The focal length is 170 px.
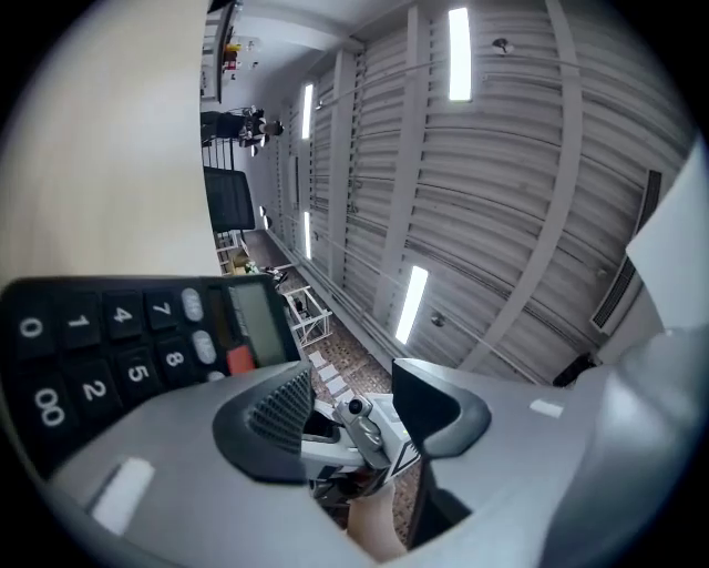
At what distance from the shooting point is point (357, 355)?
310.5 centimetres

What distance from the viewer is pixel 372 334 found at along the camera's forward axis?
334.3cm

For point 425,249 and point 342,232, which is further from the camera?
point 342,232

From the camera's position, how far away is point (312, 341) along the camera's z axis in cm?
322.6

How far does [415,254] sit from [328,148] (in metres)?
3.104

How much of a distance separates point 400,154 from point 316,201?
9.485 ft

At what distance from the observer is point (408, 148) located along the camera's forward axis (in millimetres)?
1729

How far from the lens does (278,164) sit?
3.884 m

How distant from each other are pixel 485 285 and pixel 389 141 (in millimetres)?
2462

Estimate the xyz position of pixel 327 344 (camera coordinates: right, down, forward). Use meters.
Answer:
(-0.514, 1.311, 3.292)

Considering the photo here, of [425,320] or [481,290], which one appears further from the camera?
[425,320]

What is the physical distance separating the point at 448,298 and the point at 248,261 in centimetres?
243.1

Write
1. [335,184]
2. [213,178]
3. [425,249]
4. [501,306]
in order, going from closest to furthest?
[213,178]
[501,306]
[425,249]
[335,184]

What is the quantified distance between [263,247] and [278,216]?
3.452 feet

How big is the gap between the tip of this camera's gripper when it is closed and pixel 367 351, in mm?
3391

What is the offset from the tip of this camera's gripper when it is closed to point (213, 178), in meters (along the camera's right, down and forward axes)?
(-0.919, -0.727, 0.693)

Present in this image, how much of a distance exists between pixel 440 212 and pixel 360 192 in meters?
1.648

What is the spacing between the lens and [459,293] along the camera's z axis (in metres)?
2.013

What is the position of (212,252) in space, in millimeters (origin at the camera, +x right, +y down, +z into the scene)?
(-462, -93, 454)

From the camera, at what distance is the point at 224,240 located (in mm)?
3405

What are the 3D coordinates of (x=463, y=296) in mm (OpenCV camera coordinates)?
(1472, 213, 1976)

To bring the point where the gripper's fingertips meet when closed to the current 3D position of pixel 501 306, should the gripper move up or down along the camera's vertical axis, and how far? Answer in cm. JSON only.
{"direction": "down", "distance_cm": 25.5}

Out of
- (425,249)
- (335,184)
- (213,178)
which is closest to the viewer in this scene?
(213,178)

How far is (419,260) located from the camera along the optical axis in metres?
2.408

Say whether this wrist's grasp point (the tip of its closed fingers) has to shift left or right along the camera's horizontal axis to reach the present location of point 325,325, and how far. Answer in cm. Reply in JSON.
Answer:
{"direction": "left", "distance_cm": 55.1}

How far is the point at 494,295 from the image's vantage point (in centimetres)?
162.8

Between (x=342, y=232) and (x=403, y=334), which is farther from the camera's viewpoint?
(x=342, y=232)
